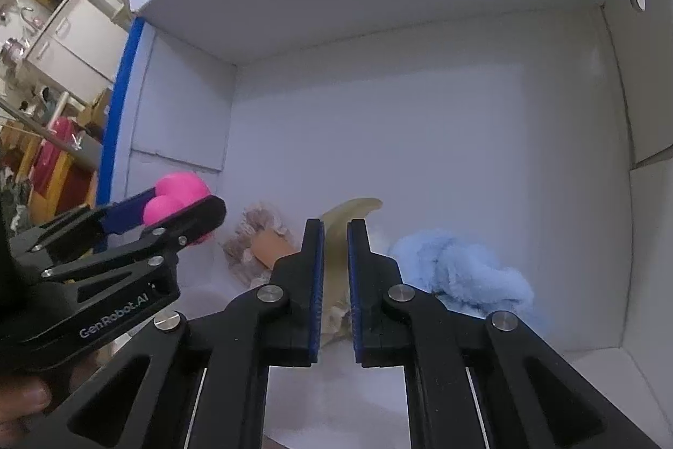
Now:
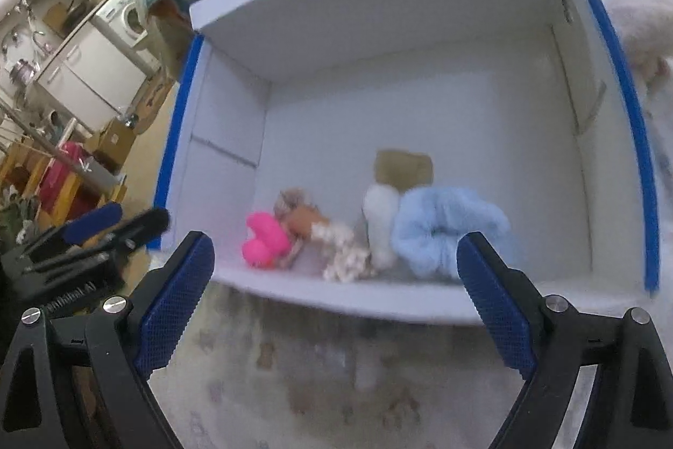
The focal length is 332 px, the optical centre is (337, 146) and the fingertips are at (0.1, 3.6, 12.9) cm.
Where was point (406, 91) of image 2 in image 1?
[404, 84]
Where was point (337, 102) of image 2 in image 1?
[314, 94]
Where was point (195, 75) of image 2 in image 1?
[132, 71]
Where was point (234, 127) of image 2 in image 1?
[188, 128]
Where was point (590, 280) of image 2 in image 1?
[616, 356]
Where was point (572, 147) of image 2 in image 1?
[624, 185]
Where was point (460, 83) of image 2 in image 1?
[474, 74]
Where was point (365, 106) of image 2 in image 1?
[349, 101]
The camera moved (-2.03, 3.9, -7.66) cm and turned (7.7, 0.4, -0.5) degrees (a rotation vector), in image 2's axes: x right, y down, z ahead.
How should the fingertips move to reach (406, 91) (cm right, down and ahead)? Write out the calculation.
In image 1: (404, 84)
Lens distortion: small
With the camera's turn undone = (404, 84) rotated by (-7.7, -0.4, 0.5) degrees = (401, 130)
Disparity in y = 130 - 91 = 39 px
Pixels from centre = 130 - 146 = -16 px
Depth = (focal length * move down - pixels from centre * move ahead) / disparity = (332 * 3.9 - (-16) * (-7.66)) / 39 = (1294.8 - 122.56) / 39 = 1172.24 / 39 = 30.1 cm
Right of the camera ~ 6.4 cm
Down from the camera ~ -5.0 cm
Offset = (right, down, depth) - fingertips = (6.4, -5.0, 30.1) - (0.1, 3.6, 12.9) = (6.3, -8.6, 17.2) cm
If I closed now, would that point be between the fingertips? no
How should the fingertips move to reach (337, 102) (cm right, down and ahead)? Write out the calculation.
In image 1: (314, 94)
Lens distortion: small
With the camera's turn undone = (314, 94) rotated by (-7.7, -0.4, 0.5) degrees = (312, 139)
Disparity in y = 139 - 102 = 37 px
Pixels from centre = 139 - 146 = -7 px
Depth = (focal length * move down - pixels from centre * move ahead) / disparity = (332 * 3.9 - (-7) * (-7.66)) / 37 = (1294.8 - 53.62) / 37 = 1241.18 / 37 = 33.5 cm
Right of the camera = (x - centre x) * depth / focal length = (337 - 337) * 33.5 / 332 = 0.0 cm
Down from the camera = (y - centre y) * depth / focal length = (102 - 146) * 33.5 / 332 = -4.4 cm
Offset = (right, down, depth) - fingertips = (0.0, -4.4, 33.5) - (0.1, 3.6, 12.9) = (-0.1, -8.0, 20.6) cm
If I closed now, would that point be between the fingertips? no
